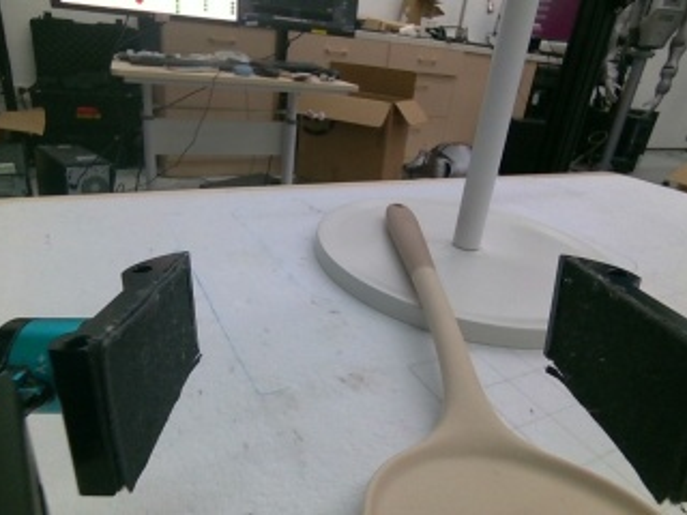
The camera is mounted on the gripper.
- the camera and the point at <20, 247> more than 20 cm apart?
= Yes
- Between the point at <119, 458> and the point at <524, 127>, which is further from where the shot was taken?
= point at <524, 127>
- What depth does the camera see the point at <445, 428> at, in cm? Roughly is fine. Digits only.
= 17
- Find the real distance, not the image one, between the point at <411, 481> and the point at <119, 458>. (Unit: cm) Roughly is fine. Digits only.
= 11
